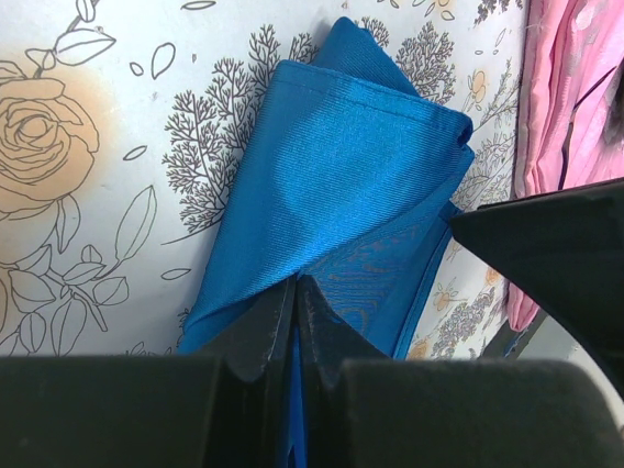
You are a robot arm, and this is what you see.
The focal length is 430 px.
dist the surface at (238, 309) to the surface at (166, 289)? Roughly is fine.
Roughly 22 millimeters.
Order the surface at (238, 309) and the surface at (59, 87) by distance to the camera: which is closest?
The surface at (59, 87).
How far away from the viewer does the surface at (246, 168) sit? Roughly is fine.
Roughly 117 millimeters.
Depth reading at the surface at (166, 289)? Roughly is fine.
Roughly 121 millimeters.
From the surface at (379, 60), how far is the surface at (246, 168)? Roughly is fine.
Roughly 50 millimeters.
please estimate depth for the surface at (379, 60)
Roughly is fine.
Roughly 125 millimeters.
